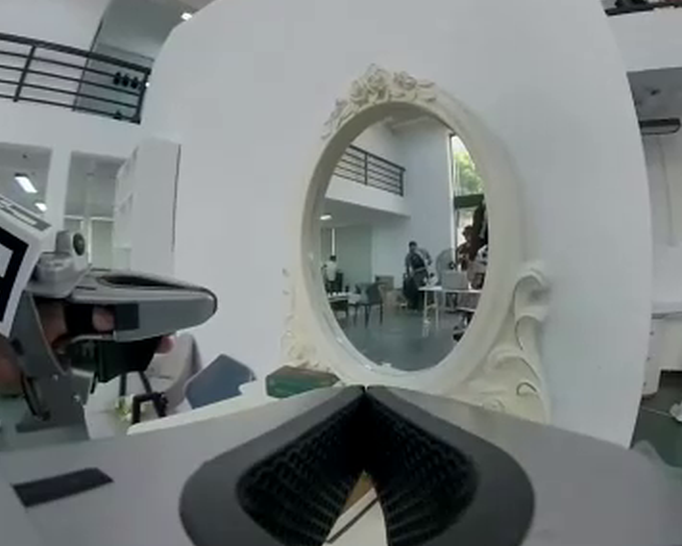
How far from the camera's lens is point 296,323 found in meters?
0.760

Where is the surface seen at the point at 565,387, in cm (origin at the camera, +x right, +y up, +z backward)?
(34.8, -19.1, -37.0)

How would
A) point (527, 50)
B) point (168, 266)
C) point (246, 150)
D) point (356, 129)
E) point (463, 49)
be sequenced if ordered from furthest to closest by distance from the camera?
point (168, 266), point (246, 150), point (356, 129), point (463, 49), point (527, 50)

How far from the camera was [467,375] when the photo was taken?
17.76 inches

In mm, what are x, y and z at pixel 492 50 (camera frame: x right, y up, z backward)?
(274, 407, -398)

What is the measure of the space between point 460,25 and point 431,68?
111mm

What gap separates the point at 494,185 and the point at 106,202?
167.32 inches

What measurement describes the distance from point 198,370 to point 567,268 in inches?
59.84

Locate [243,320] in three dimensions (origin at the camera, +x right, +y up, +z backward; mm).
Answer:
(-354, -172, -1037)

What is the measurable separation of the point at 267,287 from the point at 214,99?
3.503 feet

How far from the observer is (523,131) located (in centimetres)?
38.7

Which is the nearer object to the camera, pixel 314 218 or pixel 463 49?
pixel 463 49

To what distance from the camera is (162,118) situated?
6.859 feet

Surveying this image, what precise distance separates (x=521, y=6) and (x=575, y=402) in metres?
0.717

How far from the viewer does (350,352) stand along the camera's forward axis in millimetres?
681

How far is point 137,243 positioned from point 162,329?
1.641 meters

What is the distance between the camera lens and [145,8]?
288.5 cm

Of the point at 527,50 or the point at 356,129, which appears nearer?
the point at 527,50

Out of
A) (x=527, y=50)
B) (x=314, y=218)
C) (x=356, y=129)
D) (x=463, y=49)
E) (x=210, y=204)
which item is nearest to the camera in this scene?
(x=527, y=50)

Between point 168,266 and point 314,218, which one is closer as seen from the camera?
point 314,218

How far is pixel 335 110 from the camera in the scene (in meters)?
0.612

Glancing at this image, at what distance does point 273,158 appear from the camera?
87.5 centimetres

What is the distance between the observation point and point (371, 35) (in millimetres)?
583
